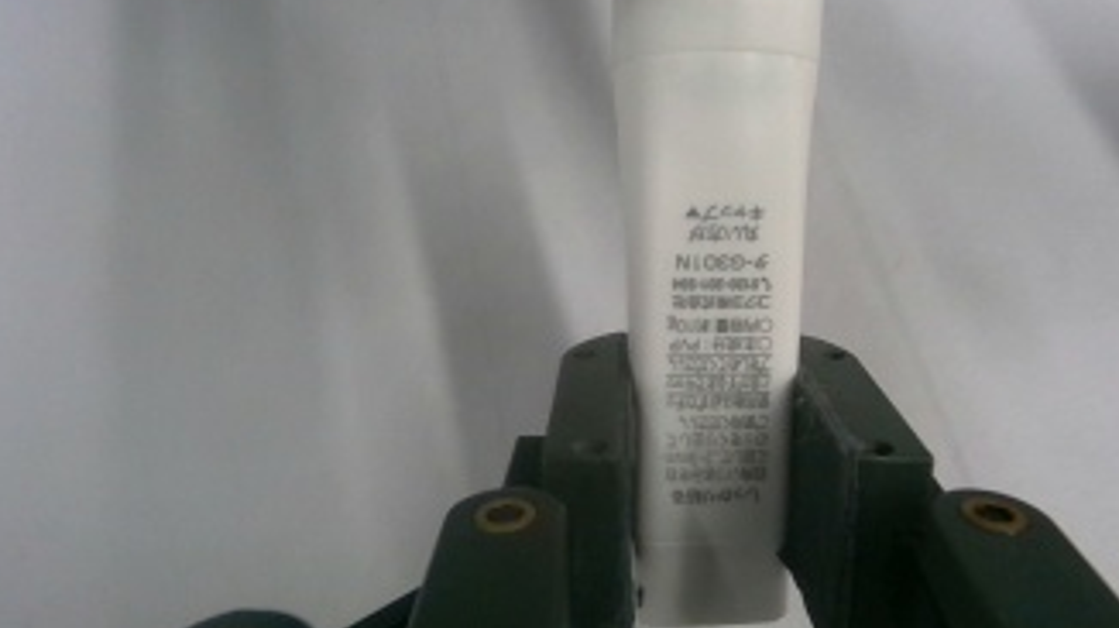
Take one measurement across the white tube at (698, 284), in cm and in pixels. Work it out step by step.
Physical size ≈ 2.0 cm
Edges: (629, 284), (798, 284)
Apparent size = 798 − 629 = 169 px
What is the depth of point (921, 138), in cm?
19.9
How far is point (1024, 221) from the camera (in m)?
0.192
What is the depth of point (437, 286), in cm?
15.0
